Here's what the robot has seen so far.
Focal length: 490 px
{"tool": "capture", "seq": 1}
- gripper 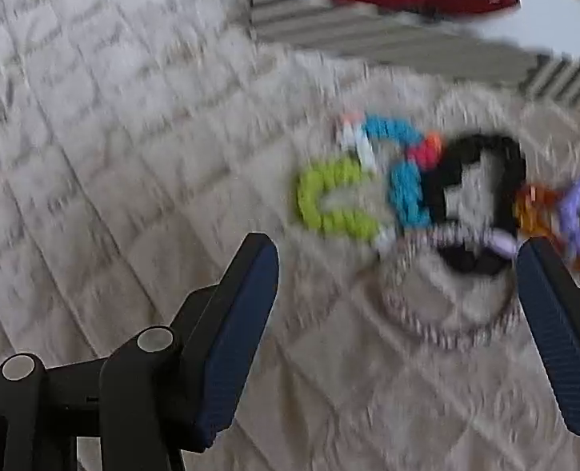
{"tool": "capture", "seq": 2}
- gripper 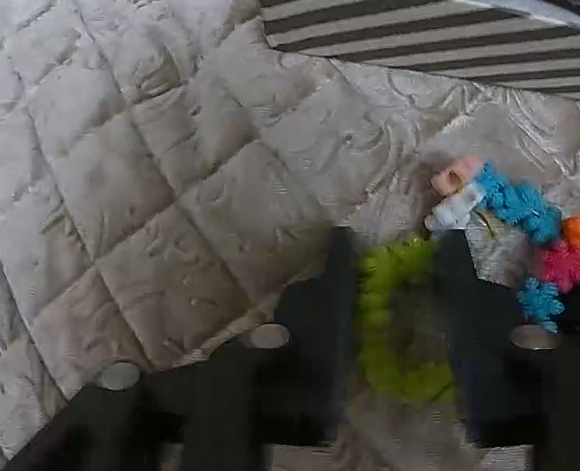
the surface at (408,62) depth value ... 139 mm
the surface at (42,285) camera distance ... 134 mm
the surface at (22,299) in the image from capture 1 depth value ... 182 mm
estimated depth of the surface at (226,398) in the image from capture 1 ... 87 mm
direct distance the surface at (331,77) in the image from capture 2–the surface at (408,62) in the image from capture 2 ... 24 mm
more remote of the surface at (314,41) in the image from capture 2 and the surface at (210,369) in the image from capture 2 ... the surface at (314,41) in the image from capture 2
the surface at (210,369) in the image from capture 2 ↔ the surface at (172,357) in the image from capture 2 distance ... 52 mm
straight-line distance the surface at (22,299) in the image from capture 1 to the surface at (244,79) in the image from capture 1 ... 147 mm
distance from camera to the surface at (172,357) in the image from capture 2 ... 125 mm
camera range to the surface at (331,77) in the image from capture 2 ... 145 mm
